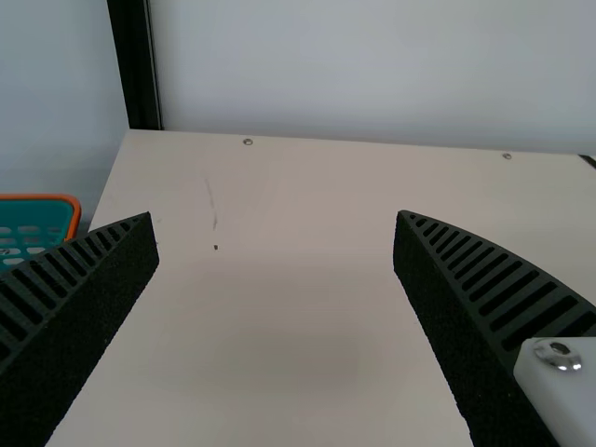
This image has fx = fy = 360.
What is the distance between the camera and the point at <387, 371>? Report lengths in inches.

12.1 inches

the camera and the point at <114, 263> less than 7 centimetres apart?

no

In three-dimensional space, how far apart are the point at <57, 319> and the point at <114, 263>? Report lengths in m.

0.026 metres

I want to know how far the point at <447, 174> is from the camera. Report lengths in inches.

21.6 inches

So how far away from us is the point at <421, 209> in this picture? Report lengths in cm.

47.6 centimetres

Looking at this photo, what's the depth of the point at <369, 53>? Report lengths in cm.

52.8 centimetres

